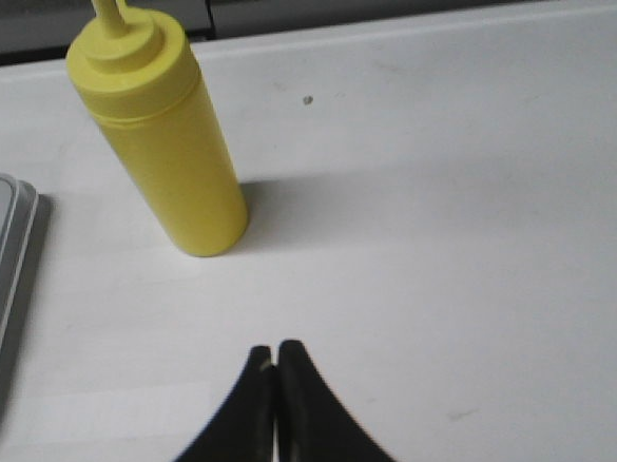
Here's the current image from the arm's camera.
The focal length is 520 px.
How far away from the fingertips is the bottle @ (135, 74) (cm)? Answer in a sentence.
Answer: The bottle is located 17.8 cm from the end effector's fingertips.
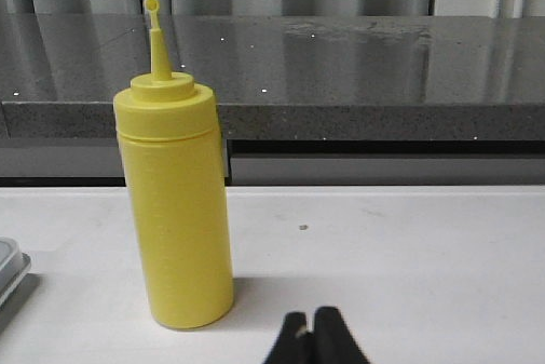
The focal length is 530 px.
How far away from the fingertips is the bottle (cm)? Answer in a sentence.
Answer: The bottle is located 22.5 cm from the end effector's fingertips.
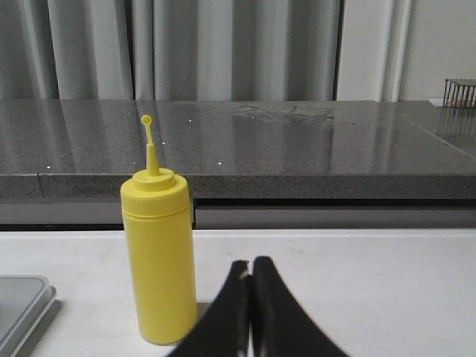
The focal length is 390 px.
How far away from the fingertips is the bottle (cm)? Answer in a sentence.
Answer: The bottle is located 23.9 cm from the end effector's fingertips.
